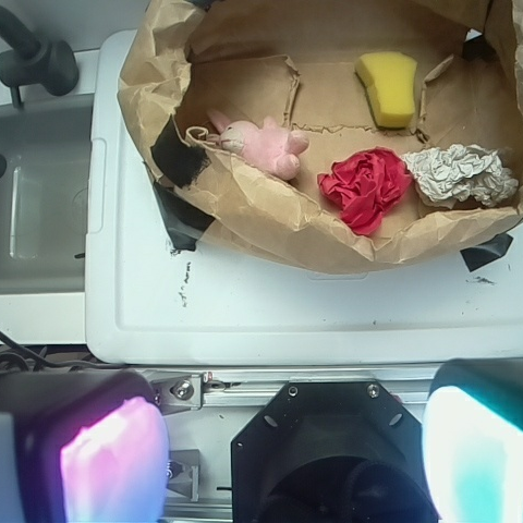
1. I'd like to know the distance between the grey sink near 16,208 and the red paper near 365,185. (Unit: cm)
31.2 cm or so.
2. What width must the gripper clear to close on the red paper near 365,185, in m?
Looks like 0.057 m.
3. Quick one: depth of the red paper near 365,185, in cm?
The depth is 24.0 cm.
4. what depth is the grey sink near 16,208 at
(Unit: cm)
Maybe 31.9 cm.
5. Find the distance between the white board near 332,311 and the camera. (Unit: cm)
28.1 cm, roughly.
